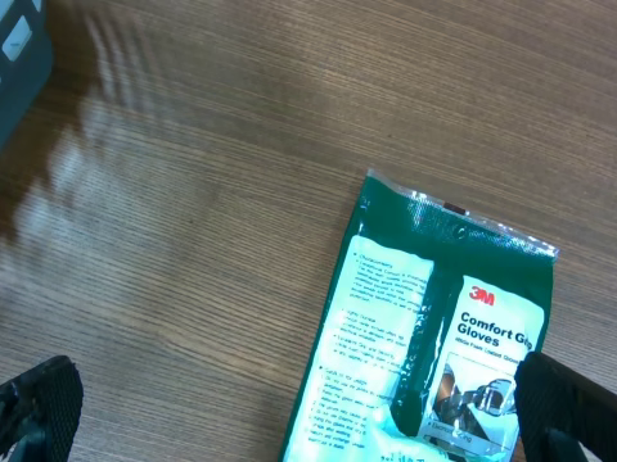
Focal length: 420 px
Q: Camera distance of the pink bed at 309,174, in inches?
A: Not found
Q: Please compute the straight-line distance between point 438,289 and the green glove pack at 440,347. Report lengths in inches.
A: 1.3
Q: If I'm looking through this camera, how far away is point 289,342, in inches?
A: 9.5
